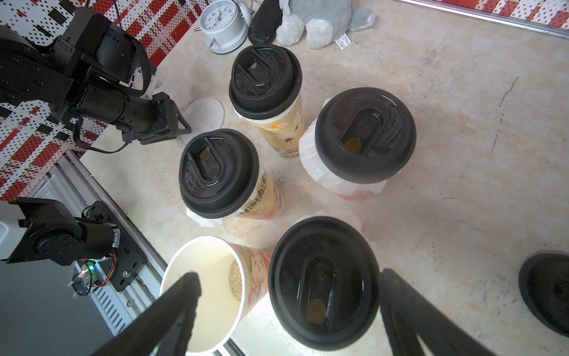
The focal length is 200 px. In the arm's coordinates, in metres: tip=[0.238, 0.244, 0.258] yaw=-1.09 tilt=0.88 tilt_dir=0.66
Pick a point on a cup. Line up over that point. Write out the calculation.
Cup: pixel (218, 265)
Going straight down, the gripper lands at: (304, 280)
Offset right in the image ≈ -0.129 m
Offset up in the image ≈ 0.008 m
Image right, in the arm's axes = (cos(yaw), sin(yaw)) = (cos(-1.09), sin(-1.09)) = (0.462, -0.887)
Image up, in the arm's axes = (-sin(yaw), cos(yaw)) = (0.887, 0.462)
Move = offset right · image right + offset up · image up = -0.129 · (0.462, -0.887) + 0.008 · (0.887, 0.462) = (-0.053, 0.118) m
New position = tip + move = (0.238, 0.244) + (-0.053, 0.118) = (0.185, 0.362) m
Distance to move = √((-0.053)² + 0.118²) = 0.129 m
Lined up to begin with (within 0.02 m)? 0.129 ≥ 0.02, so no
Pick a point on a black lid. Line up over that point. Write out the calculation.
Black lid: pixel (366, 132)
Going straight down, the gripper lands at: (304, 280)
Offset right in the image ≈ 0.059 m
Offset up in the image ≈ 0.110 m
Image right, in the arm's axes = (cos(yaw), sin(yaw)) = (cos(-1.09), sin(-1.09)) = (0.462, -0.887)
Image up, in the arm's axes = (-sin(yaw), cos(yaw)) = (0.887, 0.462)
Move = offset right · image right + offset up · image up = 0.059 · (0.462, -0.887) + 0.110 · (0.887, 0.462) = (0.125, -0.002) m
New position = tip + move = (0.238, 0.244) + (0.125, -0.002) = (0.363, 0.242) m
Distance to move = √(0.125² + (-0.002)²) = 0.125 m
Lined up to begin with (within 0.02 m)? 0.125 ≥ 0.02, so no
